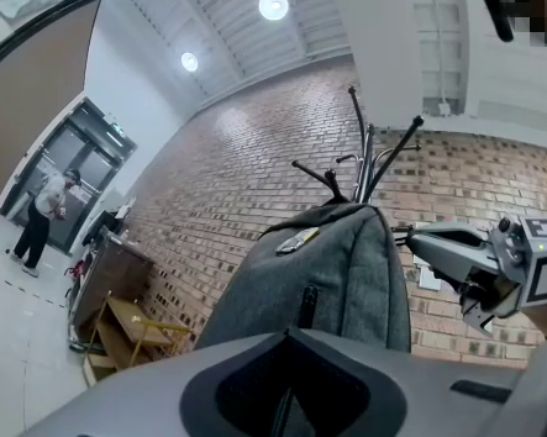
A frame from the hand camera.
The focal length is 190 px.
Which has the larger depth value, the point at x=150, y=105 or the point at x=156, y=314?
point at x=150, y=105

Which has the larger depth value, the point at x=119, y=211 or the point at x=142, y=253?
point at x=119, y=211

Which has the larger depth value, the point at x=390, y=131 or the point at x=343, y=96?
point at x=343, y=96

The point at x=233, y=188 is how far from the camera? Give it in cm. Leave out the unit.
156

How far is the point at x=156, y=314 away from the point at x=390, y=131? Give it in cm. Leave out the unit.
216

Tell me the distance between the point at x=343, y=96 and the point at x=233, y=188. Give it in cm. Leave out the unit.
144

